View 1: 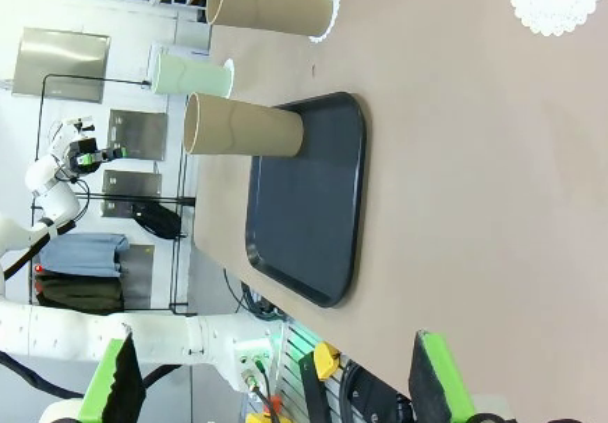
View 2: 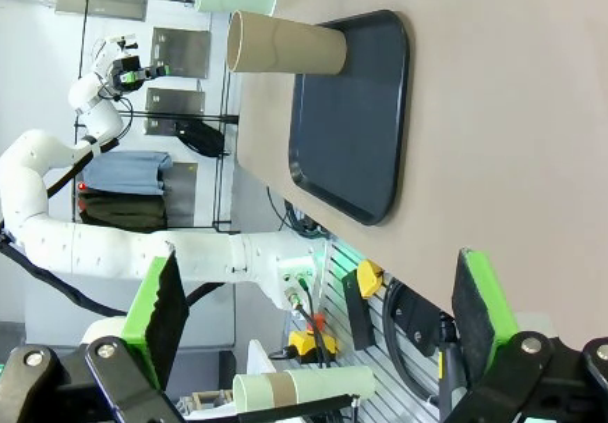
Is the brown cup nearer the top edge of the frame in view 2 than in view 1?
yes
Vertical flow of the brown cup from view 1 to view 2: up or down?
up
